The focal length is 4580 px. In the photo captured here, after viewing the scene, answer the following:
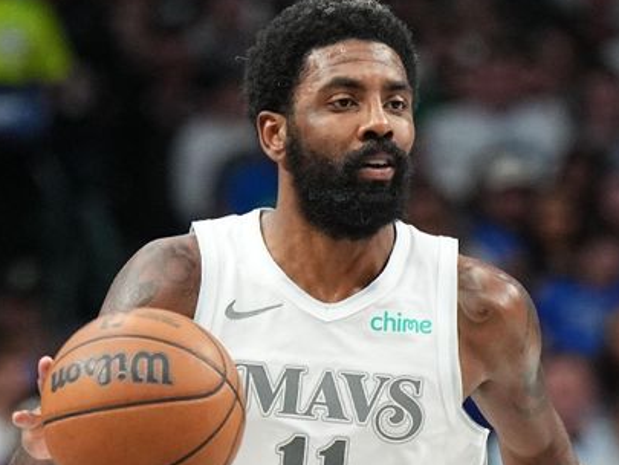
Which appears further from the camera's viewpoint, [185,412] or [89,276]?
[89,276]

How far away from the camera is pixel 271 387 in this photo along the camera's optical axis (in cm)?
832

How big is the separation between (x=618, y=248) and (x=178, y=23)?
371 cm

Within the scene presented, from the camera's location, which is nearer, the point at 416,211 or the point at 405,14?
the point at 416,211

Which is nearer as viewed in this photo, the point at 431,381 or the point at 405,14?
the point at 431,381

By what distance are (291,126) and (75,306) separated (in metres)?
11.5

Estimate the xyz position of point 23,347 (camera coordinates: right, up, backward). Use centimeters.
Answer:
(-110, -45, -1770)

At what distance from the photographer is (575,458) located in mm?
9061

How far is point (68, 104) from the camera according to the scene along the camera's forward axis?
2124 centimetres

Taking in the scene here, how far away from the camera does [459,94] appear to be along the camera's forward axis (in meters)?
21.6

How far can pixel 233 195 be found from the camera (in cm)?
2000

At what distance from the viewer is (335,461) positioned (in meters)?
8.30

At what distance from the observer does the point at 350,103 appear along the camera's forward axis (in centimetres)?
845

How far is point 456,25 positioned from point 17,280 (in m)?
3.44

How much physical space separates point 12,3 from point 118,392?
13.0 m

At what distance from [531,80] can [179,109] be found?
1.67 meters

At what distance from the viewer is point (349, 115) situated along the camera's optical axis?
843 centimetres

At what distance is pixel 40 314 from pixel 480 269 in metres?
10.6

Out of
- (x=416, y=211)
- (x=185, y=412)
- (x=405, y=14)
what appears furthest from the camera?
(x=405, y=14)

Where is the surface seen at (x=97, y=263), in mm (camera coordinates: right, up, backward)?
(-942, -139, -20318)

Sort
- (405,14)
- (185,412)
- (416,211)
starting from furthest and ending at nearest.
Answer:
(405,14)
(416,211)
(185,412)

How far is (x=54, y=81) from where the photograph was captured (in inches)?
825

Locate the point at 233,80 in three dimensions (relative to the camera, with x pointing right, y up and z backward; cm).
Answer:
(-36, 71, -2145)
